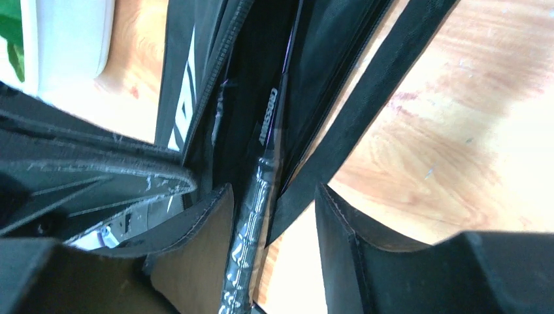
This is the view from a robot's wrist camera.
Is the zip at x=218, y=65 to the gripper's left or to its right?
left
would 2.7 centimeters of forward travel leave the gripper short of the zip at x=218, y=65
no
